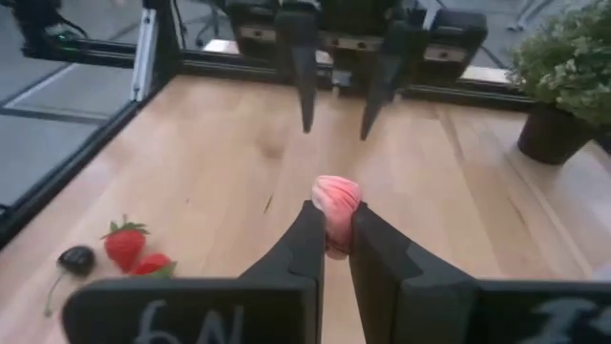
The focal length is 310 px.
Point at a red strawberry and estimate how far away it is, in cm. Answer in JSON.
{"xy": [124, 242], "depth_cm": 26.6}
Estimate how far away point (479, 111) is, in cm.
54.1
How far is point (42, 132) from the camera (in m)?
1.909
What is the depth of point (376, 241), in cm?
7.5
